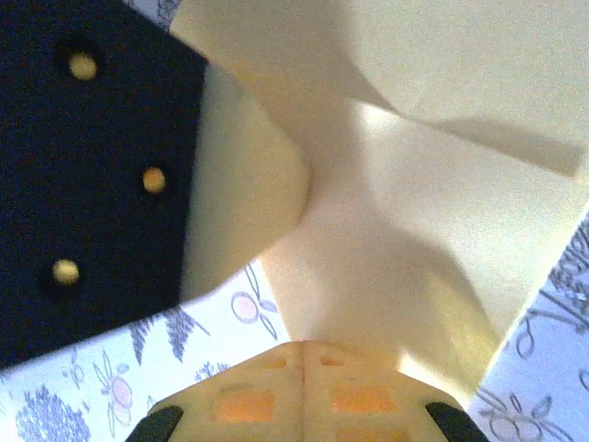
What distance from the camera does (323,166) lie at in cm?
8.7

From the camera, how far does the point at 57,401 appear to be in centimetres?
15.8

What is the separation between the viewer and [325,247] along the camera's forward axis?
0.090 meters

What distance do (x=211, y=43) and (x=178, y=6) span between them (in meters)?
0.015

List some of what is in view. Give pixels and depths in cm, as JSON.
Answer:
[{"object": "paper", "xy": [406, 205], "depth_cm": 7.9}, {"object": "dark panel", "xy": [78, 175], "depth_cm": 4.8}]

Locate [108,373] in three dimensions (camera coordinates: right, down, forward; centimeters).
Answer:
(-6.6, 5.4, 13.8)

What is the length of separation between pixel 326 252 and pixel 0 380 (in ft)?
0.595

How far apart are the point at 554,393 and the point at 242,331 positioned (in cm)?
7.1

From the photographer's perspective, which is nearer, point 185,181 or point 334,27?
point 185,181

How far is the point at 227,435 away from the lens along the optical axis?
0.059m

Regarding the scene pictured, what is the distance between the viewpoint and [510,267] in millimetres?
71

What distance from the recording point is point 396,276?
0.082m

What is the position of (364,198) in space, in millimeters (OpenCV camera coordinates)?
(15, -5, 83)

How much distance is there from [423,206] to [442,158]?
10 millimetres

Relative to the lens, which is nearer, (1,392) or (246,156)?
(246,156)

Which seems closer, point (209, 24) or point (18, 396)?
point (209, 24)

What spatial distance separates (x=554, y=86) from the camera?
0.064m

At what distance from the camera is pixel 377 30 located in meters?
0.077
